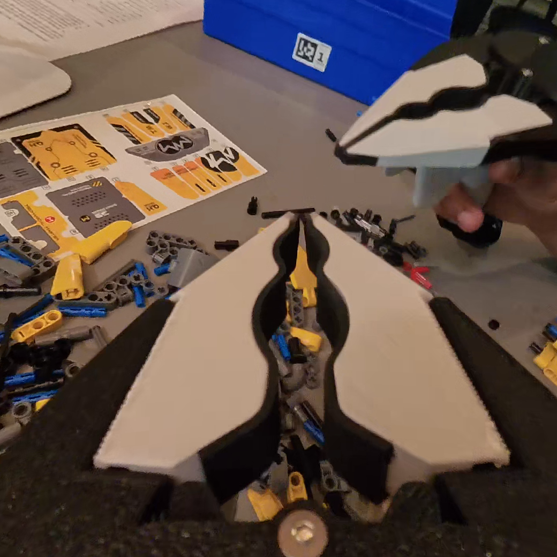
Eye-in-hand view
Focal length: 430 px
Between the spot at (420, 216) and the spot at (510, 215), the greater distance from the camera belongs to the spot at (420, 216).
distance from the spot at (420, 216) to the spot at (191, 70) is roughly 28.0 cm
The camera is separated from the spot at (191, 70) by 44.8 cm.
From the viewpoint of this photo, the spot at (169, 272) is 27.4 cm away.
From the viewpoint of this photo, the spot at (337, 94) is 50.1 cm away.
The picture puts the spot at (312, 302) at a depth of 28.1 cm.
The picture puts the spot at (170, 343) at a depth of 8.6 cm.
